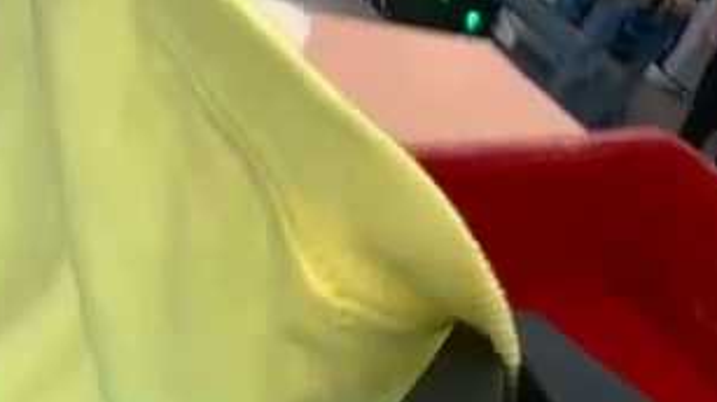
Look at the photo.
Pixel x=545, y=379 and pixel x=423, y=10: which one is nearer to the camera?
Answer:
Looks like pixel x=545, y=379.
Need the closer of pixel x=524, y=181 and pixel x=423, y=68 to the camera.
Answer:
That's pixel x=524, y=181.
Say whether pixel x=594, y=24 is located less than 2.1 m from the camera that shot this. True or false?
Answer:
False
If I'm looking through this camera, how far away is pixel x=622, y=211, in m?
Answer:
That's 0.79 m.
